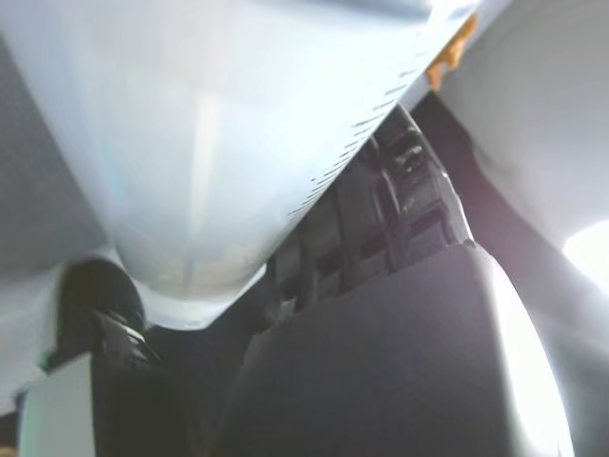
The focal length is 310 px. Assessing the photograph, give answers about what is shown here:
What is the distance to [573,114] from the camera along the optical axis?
38.2 centimetres

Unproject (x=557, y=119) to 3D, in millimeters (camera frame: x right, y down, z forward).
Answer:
(303, -152, 394)

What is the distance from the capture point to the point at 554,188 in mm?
444

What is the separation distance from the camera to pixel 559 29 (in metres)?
0.35

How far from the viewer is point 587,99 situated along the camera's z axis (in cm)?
36.7

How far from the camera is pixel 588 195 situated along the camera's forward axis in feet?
1.38

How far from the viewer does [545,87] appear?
0.38 m

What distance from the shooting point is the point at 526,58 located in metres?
0.38

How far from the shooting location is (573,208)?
1.454ft

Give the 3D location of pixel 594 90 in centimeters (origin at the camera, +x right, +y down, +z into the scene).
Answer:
(32.5, -17.5, 36.0)

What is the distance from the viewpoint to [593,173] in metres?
0.40
